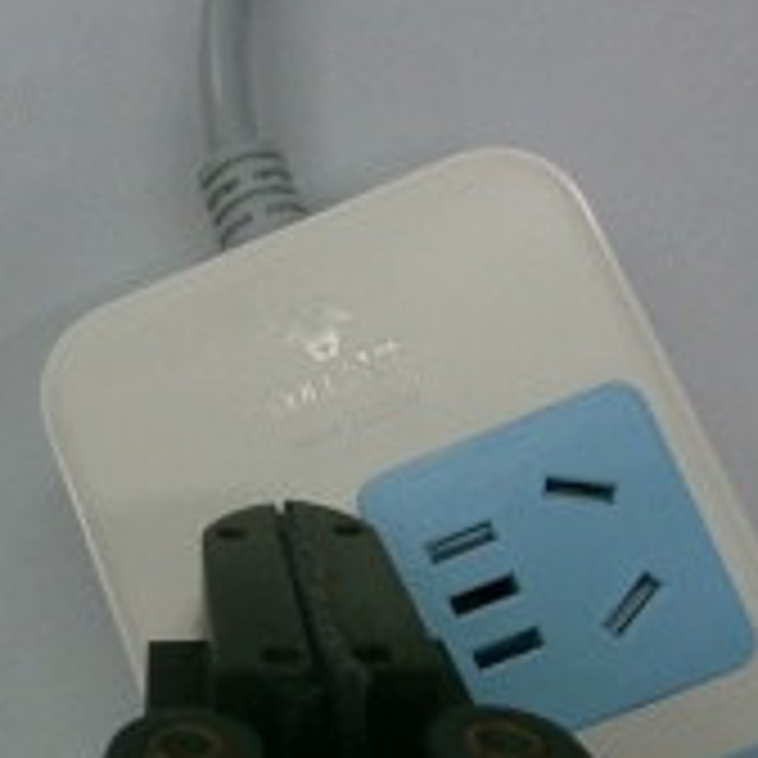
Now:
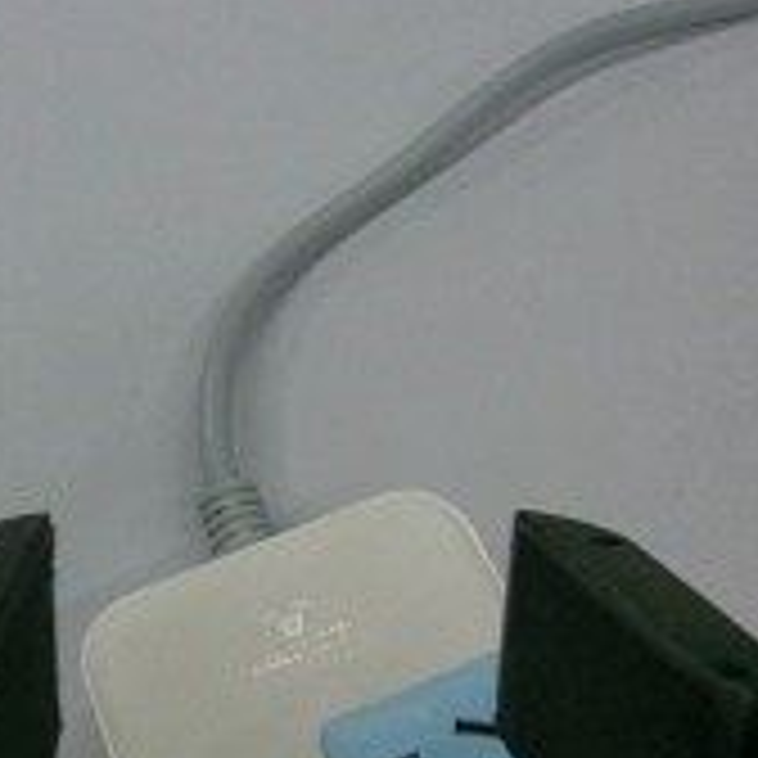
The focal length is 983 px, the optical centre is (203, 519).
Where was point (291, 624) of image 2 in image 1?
[322, 345]
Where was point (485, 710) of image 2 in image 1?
[589, 464]
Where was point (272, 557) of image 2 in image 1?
[297, 250]
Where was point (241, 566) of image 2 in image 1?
[253, 264]
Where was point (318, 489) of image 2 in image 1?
[365, 155]
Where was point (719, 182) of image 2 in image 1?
out of view
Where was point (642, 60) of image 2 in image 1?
out of view
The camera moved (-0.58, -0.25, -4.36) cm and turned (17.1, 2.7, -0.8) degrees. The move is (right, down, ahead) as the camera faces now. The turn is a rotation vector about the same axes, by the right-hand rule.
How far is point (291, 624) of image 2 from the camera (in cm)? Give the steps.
Match in image 1: (322, 345)
Lens distortion: small
Corrected for the turn = (322, 345) rotated by (-17.1, -2.7, 0.8) degrees = (275, 642)
Parallax in y = 642 − 624 = 18 px
Pixels from centre = 642 − 519 = 123 px
Depth = (focal length × move down − pixels from centre × move ahead) / parallax = (983 × (-0.25) − 123 × (-4.36)) / 18 = (-245.75 − (-536.28)) / 18 = 290.53 / 18 = 16.1 cm
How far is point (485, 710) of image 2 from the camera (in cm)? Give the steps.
Match in image 1: (589, 464)
Lens distortion: small
Corrected for the turn = (589, 464) rotated by (-17.1, -2.7, 0.8) degrees = (545, 766)
Parallax in x = 545 − 485 = 60 px
Pixels from centre = 545 − 203 = 342 px
Depth = (focal length × move right − pixels from centre × move ahead) / parallax = (983 × (-0.58) − 342 × (-4.36)) / 60 = (-570.14 − (-1491.12)) / 60 = 920.98 / 60 = 15.3 cm
